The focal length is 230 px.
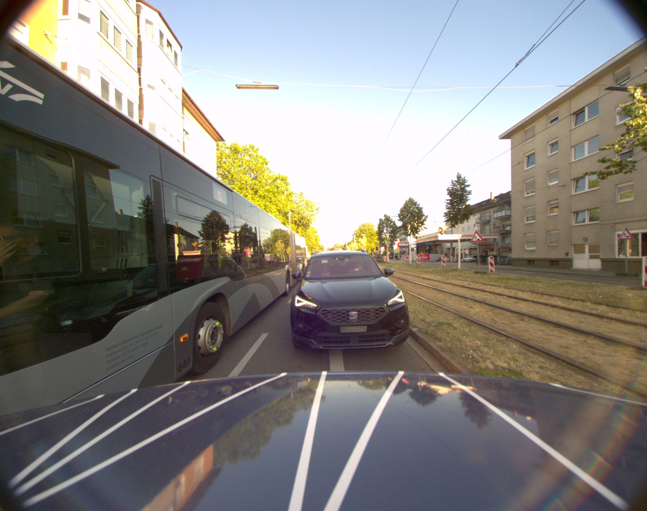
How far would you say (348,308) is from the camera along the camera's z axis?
3.15 metres

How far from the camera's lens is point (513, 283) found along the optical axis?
11.4 metres

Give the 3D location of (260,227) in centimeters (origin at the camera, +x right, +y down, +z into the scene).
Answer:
(-163, -78, 577)

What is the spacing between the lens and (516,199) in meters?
24.2

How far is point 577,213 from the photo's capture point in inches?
751

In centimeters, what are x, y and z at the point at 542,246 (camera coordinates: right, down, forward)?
(2049, -108, 2135)

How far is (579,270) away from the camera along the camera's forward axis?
60.0ft

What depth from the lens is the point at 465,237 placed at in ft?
142

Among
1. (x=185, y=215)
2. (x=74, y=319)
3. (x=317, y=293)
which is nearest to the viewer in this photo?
(x=74, y=319)

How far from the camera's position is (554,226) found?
66.5 ft

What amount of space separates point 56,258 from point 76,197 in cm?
46

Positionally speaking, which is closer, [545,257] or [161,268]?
[161,268]

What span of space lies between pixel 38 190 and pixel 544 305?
1029 cm

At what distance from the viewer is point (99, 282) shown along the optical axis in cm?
183

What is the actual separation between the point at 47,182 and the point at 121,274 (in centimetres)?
81

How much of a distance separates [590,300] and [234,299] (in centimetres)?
1063

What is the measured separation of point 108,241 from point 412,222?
27316mm

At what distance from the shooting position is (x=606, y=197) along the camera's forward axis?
1649cm

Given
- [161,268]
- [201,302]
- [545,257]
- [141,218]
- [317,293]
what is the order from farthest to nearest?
[545,257] → [317,293] → [201,302] → [161,268] → [141,218]

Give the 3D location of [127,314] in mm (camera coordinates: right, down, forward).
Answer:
(-1623, 463, 1873)

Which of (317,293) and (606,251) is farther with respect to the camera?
(606,251)

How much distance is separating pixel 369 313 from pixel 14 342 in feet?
9.91
